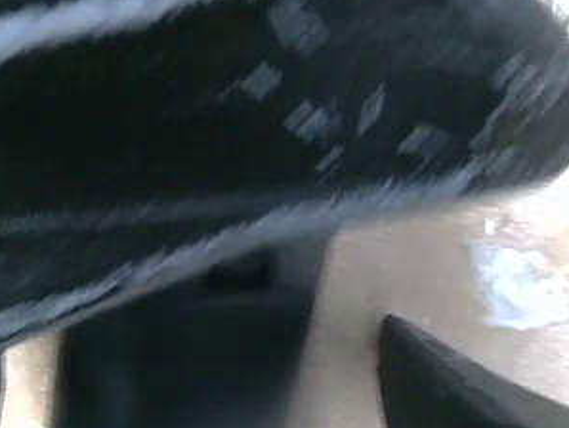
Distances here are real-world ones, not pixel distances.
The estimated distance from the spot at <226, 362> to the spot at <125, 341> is 0.02 meters.
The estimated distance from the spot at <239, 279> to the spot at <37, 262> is 0.07 meters.
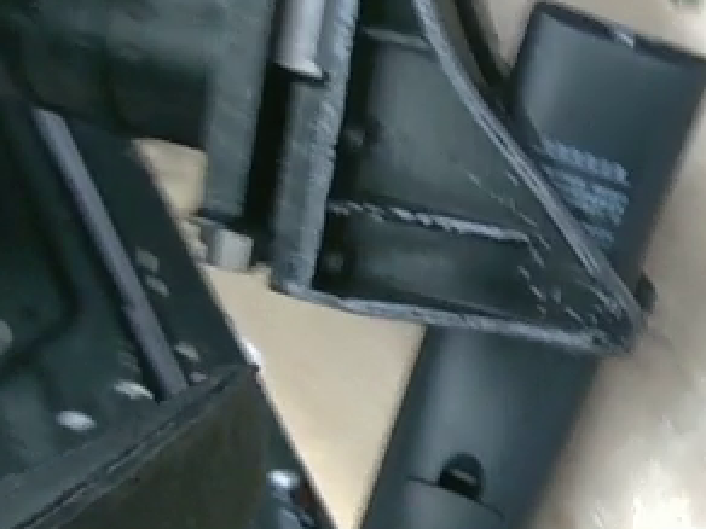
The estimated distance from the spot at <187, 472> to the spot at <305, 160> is 0.10 meters.
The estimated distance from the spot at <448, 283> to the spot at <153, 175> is 0.19 meters.
